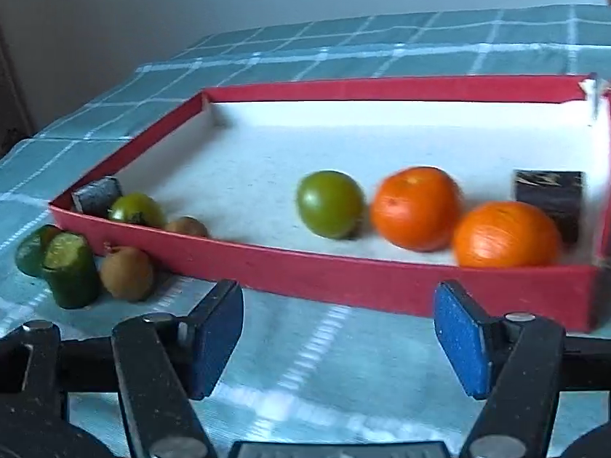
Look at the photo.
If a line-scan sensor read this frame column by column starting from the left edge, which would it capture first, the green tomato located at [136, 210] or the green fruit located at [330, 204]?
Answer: the green tomato
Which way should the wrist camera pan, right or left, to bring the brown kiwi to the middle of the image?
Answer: left
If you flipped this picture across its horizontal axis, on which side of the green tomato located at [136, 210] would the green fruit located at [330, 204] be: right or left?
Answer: right
